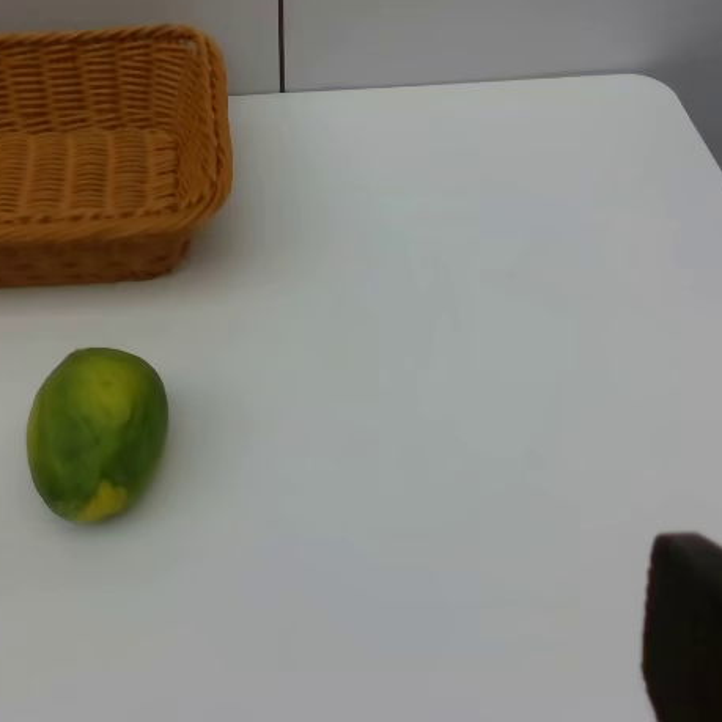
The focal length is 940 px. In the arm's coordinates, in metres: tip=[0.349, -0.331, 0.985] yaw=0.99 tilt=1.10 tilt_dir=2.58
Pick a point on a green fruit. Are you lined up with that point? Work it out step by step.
Green fruit: at (98, 433)
Going straight down, the gripper lands: below the image
Gap right in the image ≈ -0.088 m
Gap up in the image ≈ 0.185 m
Image right, in the arm's axes = (cos(yaw), sin(yaw)) = (cos(0.99), sin(0.99)) = (0.549, 0.836)
Image up, in the arm's axes = (-sin(yaw), cos(yaw)) = (-0.836, 0.549)
Move = gap right × image right + gap up × image up = -0.088 × (0.549, 0.836) + 0.185 × (-0.836, 0.549) = (-0.203, 0.028) m
Goal = tip + move = (0.349, -0.331) + (-0.203, 0.028) = (0.146, -0.303) m
Length of the move = √((-0.203)² + 0.028²) = 0.205 m
Lined up (within 0.02 m)? 0.205 ≥ 0.02, so no
